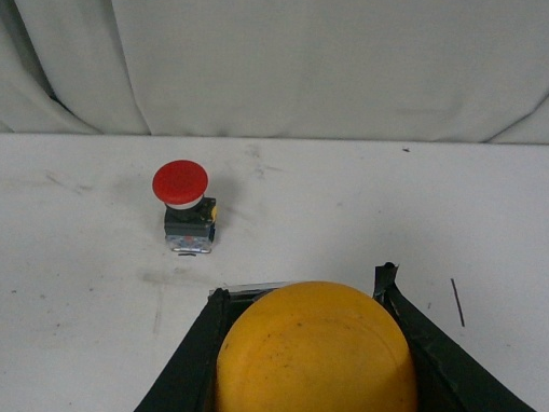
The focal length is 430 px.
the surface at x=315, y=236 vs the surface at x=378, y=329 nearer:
the surface at x=378, y=329
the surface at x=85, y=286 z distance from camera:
32.7 centimeters
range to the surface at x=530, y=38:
31.6 centimeters
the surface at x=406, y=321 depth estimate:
8.6 centimeters
